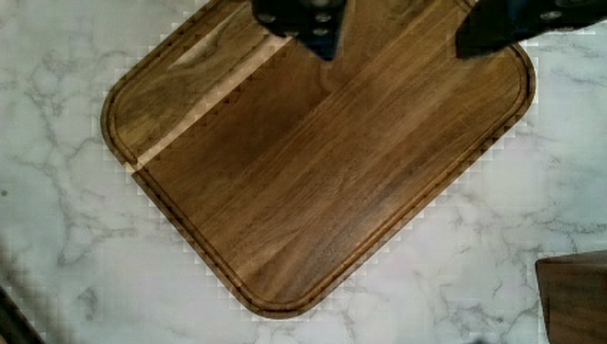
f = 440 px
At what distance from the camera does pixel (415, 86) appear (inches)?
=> Maybe 18.3 in.
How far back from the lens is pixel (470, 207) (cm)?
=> 45.9 cm from the camera.
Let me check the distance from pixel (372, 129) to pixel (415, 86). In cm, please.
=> Straight line: 6.5 cm.
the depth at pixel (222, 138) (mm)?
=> Maybe 465 mm.
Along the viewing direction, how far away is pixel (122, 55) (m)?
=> About 0.486 m from the camera.
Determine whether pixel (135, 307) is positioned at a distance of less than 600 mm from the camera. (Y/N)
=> Y.
